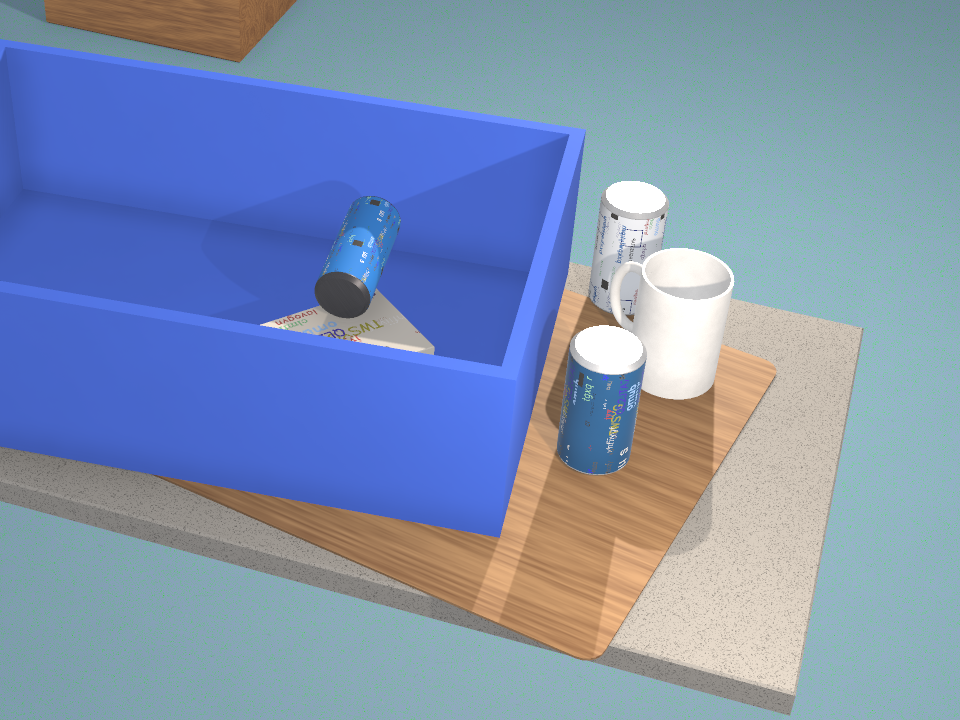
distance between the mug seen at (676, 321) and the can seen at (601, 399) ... 0.14 m.
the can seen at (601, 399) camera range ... 1.36 m.
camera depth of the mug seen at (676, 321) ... 1.46 m.
